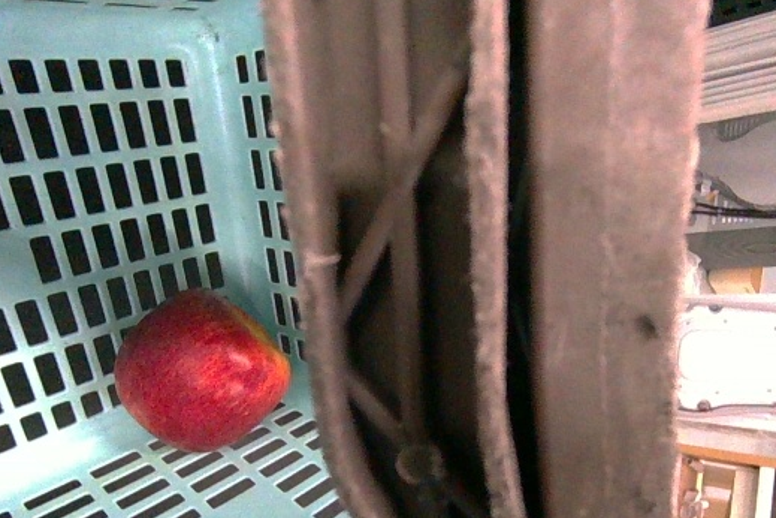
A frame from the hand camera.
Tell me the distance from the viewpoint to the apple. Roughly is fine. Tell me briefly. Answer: About 255 mm.
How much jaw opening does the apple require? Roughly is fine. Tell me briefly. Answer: About 68 mm, judging by the image.
